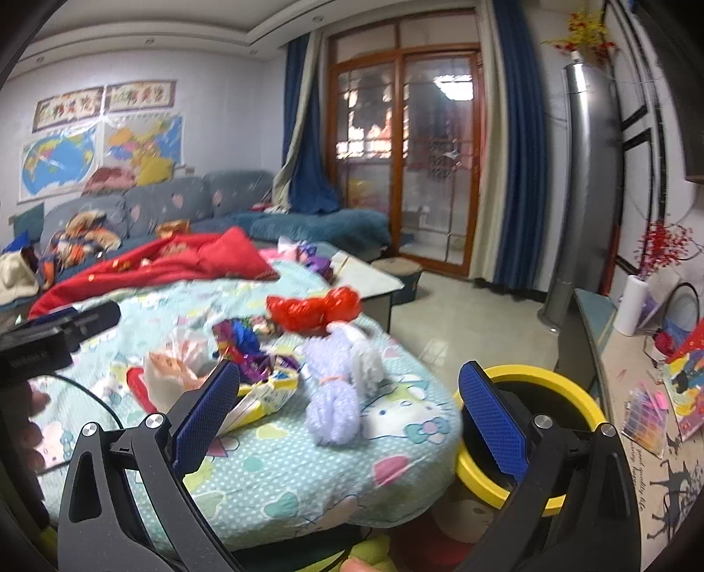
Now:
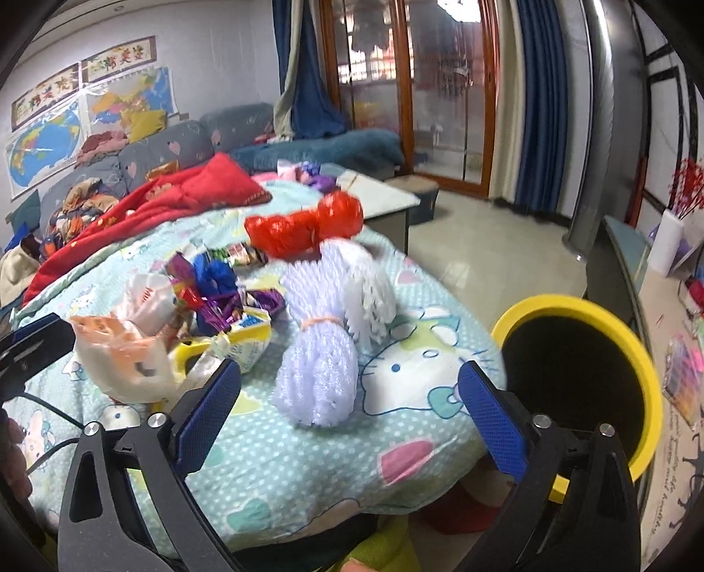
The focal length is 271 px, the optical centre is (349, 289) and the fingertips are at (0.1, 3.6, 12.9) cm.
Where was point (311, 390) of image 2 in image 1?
[332, 418]
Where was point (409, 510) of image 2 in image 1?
[391, 524]
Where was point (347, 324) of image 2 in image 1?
[351, 382]
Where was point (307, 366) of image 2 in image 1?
[328, 405]
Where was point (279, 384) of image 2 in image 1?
[309, 415]
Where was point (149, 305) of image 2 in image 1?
[192, 354]
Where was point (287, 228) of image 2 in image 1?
[303, 310]
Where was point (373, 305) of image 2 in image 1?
[369, 370]
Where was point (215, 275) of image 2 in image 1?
[247, 340]
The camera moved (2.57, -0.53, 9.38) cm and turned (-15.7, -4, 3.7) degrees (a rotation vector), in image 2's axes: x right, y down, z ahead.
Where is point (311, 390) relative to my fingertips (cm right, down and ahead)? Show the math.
In image 1: (332, 418)
Lens distortion: too large to triangulate
Depth by eye ≈ 13.7 cm
Right of the camera ≈ -2.0 cm
Down from the camera ≈ 5.5 cm
From the fingertips = (right, down, depth) - fingertips = (-2.0, 5.5, 13.7) - (0.1, 3.6, 12.9) = (-2.1, 1.9, 0.8) cm
If I closed now, would that point be between the fingertips? no
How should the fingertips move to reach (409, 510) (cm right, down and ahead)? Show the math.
In image 1: (391, 524)
Lens distortion: too large to triangulate
Depth by eye ≈ 17.4 cm
Right of the camera ≈ 5.3 cm
Down from the camera ≈ 19.5 cm
From the fingertips = (right, down, depth) - fingertips = (5.3, 19.5, 17.4) - (0.1, 3.6, 12.9) = (5.2, 15.9, 4.5) cm
If I closed now, would that point be between the fingertips? no
